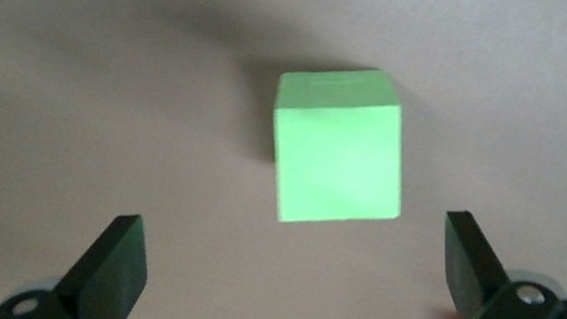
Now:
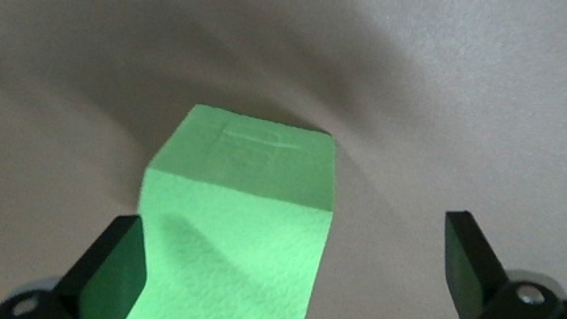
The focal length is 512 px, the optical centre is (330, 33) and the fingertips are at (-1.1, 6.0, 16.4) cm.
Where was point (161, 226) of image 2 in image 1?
[297, 140]
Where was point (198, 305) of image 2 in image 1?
[328, 190]
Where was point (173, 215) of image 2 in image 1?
[303, 131]
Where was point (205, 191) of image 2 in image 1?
[315, 114]
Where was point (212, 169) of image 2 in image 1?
[315, 100]
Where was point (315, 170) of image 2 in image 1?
[378, 89]
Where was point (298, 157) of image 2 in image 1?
[364, 85]
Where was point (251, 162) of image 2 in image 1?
[336, 93]
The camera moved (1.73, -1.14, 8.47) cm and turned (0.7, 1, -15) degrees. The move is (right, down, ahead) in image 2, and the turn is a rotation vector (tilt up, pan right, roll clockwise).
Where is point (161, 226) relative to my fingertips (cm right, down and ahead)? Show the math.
Match in image 1: (297, 140)
Lens distortion: small
Without the rotation = (297, 140) rotated by (-0.7, -1, 15) degrees = (261, 133)
Shift in x = 261 - 161 = 100 px
Pixels from centre = 261 - 330 = -69 px
Depth = (focal length × move right - pixels from centre × move ahead) / shift = (512 × 1.73 - (-69) × 8.47) / 100 = (885.76 - (-584.43)) / 100 = 1470.19 / 100 = 14.7 cm
Right of the camera = (x - centre x) × depth / focal length = (161 - 330) × 14.7 / 512 = -4.9 cm
Down from the camera = (y - centre y) × depth / focal length = (226 - 33) × 14.7 / 512 = 5.5 cm
From the fingertips = (right, down, depth) - fingertips = (-4.9, 5.5, 14.7) - (-1.1, 6.0, 16.4) = (-3.8, -0.5, -1.7) cm
Would the fingertips close on that exact spot? maybe
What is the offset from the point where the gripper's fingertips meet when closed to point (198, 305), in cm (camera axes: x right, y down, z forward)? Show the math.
Match in image 1: (328, 190)
Lens distortion: small
Without the rotation = (328, 190) rotated by (-0.7, -1, 15) degrees = (278, 190)
Shift in y = 190 - 305 = -115 px
Pixels from centre = 190 - 33 = 157 px
Depth = (focal length × move down - pixels from centre × move ahead) / shift = (512 × (-1.14) - 157 × 8.47) / (-115) = (-583.68 - 1329.79) / (-115) = -1913.47 / (-115) = 16.6 cm
Right of the camera = (x - centre x) × depth / focal length = (198 - 330) × 16.6 / 512 = -4.3 cm
Down from the camera = (y - centre y) × depth / focal length = (305 - 33) × 16.6 / 512 = 8.8 cm
From the fingertips = (right, down, depth) - fingertips = (-4.3, 8.8, 16.6) - (-1.1, 6.0, 16.4) = (-3.2, 2.8, 0.2) cm
Would the fingertips close on that exact spot? no
